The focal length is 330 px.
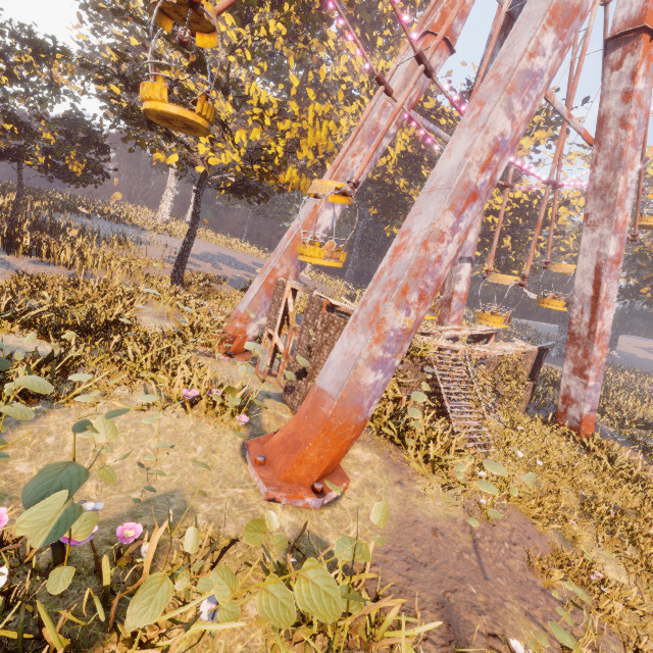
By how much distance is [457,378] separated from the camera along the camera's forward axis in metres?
12.6

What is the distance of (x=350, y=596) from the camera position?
3.08m

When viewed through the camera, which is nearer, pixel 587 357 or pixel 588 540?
pixel 588 540

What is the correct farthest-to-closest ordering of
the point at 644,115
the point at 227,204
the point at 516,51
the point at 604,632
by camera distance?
the point at 227,204 → the point at 644,115 → the point at 516,51 → the point at 604,632

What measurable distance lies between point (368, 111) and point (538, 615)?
569 inches

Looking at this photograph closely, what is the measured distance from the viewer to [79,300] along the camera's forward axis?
14.8 metres

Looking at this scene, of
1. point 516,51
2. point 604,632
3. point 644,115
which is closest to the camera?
point 604,632

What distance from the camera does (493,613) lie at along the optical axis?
18.2 ft

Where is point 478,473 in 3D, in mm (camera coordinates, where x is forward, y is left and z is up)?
(9383, -4354, -4237)

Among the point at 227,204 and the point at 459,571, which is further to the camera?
the point at 227,204

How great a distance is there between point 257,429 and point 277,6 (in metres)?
20.1

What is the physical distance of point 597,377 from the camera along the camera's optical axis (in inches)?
571

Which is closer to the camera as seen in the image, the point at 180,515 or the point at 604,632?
the point at 180,515

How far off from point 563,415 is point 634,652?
11.6 metres

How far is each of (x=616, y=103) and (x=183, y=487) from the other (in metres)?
18.5

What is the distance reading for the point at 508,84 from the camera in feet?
27.3

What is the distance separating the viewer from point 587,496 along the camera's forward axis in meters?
10.8

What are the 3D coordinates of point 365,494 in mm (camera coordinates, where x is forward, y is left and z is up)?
(8078, -972, -4153)

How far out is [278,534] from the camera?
3.54 meters

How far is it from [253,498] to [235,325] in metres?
8.75

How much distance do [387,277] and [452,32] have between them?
516 inches

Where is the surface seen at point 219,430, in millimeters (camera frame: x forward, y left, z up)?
(8469, 2766, -2686)

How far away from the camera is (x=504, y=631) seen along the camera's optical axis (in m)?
5.28
